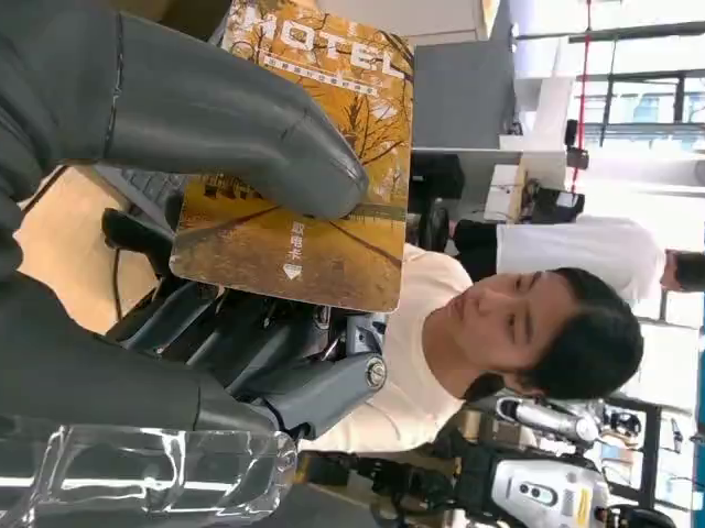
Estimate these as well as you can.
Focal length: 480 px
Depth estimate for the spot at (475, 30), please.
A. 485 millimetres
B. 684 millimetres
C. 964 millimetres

B

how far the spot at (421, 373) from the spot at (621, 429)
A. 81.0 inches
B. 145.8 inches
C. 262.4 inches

B

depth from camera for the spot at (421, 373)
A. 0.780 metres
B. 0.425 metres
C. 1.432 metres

A

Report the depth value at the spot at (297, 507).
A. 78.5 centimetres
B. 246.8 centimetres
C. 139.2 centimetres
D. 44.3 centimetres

B

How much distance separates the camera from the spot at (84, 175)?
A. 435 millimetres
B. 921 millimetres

A

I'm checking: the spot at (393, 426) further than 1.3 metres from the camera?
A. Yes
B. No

B

